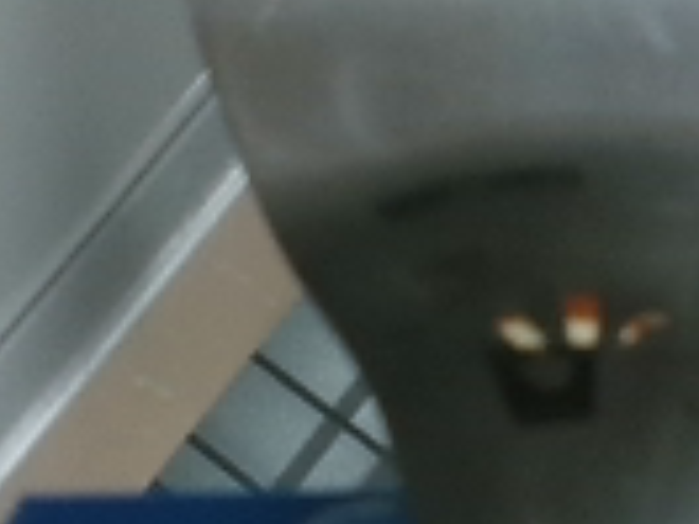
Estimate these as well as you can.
Q1. Say the depth of the spot at pixel [198, 262].
A1. Roughly 173mm.

Q2. Estimate the camera's range to the spot at pixel [50, 166].
A2. Its depth is about 173mm.

Q3. Could you estimate how far the spot at pixel [156, 267] is from the camera?
A3. Estimated at 171mm.

Q4. What is the distance between the camera and the spot at pixel [129, 389]?
A4. The depth is 174mm.

Q5. How far does the spot at pixel [156, 44] lie from the point of view of this shot?
A5. About 176mm from the camera.

